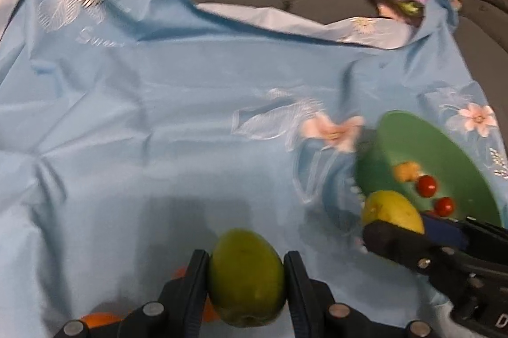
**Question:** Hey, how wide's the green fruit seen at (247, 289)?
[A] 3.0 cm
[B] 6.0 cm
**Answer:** [A] 3.0 cm

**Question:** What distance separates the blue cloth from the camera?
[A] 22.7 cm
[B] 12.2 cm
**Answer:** [A] 22.7 cm

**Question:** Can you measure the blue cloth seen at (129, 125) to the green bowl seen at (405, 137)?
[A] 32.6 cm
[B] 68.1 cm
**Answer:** [A] 32.6 cm

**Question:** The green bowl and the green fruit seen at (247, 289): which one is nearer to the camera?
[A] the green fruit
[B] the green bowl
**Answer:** [A] the green fruit

